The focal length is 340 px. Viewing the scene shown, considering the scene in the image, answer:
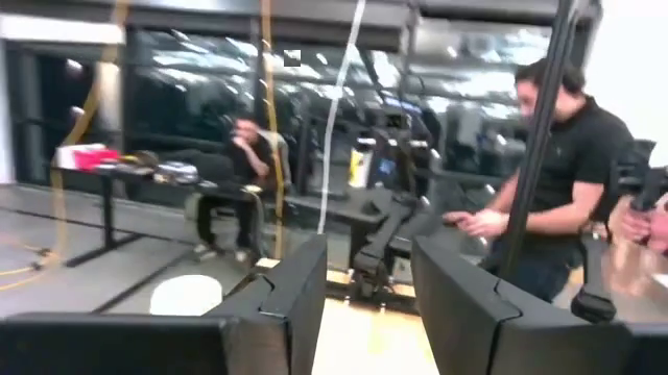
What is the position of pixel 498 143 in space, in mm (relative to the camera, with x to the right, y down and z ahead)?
(1718, -507, 3580)

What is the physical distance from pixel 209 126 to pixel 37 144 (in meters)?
2.081

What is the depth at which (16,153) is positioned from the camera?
382.9 cm

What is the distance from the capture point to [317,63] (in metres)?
3.320

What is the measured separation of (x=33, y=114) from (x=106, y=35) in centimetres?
130.2

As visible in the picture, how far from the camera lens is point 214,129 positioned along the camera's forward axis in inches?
139.95

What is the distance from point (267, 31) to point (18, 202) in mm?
3178

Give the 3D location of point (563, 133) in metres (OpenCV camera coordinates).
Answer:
(0.697, -0.176, 1.032)

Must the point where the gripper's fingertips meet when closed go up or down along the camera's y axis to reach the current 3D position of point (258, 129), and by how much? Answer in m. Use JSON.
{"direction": "up", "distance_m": 0.542}

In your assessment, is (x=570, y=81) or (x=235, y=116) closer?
(x=570, y=81)

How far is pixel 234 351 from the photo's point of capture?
0.119 feet

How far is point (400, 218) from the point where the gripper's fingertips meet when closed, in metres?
1.014

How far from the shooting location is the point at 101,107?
3.595 meters

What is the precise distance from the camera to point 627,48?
2905 mm

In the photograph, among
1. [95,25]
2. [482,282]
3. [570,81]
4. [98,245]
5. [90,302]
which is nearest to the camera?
[482,282]

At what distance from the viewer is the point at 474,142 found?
3.602 m

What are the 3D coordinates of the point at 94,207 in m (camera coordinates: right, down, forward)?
(-2.638, 0.186, 3.642)

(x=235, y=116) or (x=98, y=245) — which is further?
(x=235, y=116)

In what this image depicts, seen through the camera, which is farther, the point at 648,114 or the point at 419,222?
the point at 648,114

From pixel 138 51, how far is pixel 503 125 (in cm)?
386.8

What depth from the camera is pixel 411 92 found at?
3536 mm

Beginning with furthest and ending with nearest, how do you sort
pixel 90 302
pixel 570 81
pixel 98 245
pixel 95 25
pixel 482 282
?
pixel 95 25 → pixel 98 245 → pixel 90 302 → pixel 570 81 → pixel 482 282

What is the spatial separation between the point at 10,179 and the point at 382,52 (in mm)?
4439

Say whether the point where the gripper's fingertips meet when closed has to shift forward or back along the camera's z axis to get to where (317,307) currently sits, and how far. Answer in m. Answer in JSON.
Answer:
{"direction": "back", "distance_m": 0.022}

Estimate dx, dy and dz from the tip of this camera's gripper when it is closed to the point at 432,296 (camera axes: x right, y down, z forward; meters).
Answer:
(0.015, 0.008, -0.023)

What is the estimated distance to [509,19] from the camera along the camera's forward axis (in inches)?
126.84

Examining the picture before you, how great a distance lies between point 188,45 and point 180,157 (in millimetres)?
1453
